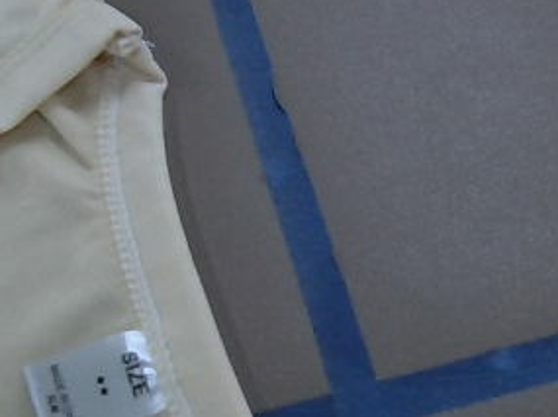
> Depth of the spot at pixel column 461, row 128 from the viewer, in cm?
21.6
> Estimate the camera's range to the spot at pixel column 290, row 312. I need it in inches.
7.7
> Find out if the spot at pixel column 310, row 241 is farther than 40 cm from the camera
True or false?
false
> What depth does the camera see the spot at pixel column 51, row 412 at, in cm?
18.6
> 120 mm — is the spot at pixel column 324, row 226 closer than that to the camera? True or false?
false
